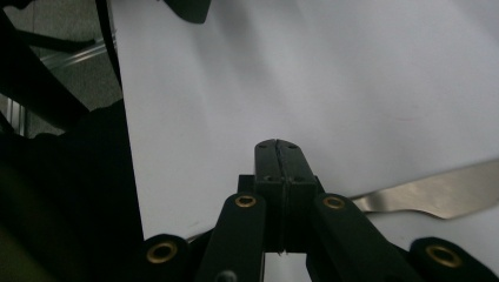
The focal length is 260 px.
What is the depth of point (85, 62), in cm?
83.9
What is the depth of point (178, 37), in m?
0.19
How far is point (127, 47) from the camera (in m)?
0.20
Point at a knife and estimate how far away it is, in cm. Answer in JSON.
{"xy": [436, 196], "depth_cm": 12.7}
